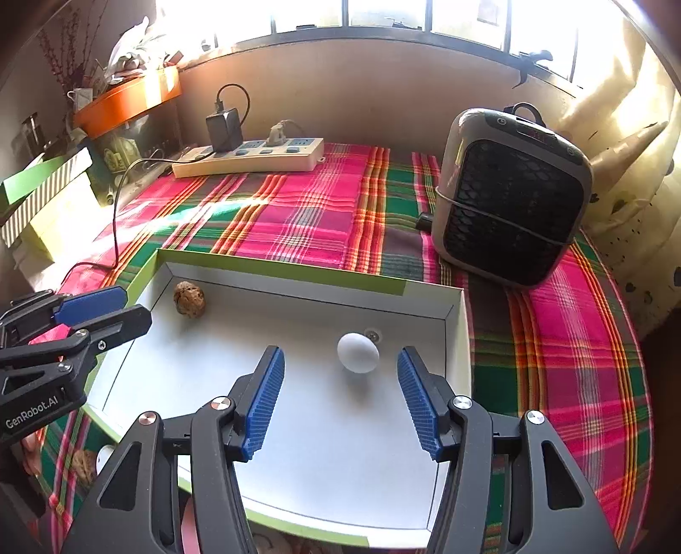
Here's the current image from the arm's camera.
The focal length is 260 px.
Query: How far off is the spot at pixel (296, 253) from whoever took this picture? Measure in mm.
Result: 224
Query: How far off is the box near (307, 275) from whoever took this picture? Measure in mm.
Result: 171
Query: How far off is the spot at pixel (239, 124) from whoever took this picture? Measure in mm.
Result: 338
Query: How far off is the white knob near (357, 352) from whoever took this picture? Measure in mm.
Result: 143
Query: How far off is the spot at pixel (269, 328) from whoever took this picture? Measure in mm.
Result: 176
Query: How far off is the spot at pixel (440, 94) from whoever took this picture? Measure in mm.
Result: 326
